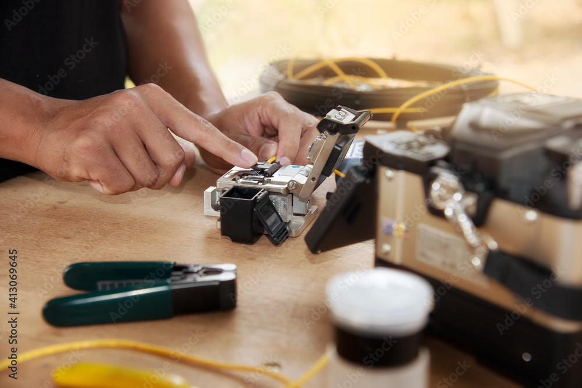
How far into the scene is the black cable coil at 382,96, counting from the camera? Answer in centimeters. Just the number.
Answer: 87.2
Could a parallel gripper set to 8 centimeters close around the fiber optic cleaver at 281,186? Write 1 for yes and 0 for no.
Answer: 1
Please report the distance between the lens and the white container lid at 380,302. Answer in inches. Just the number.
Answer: 15.5
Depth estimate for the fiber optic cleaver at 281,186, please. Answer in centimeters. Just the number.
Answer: 61.3
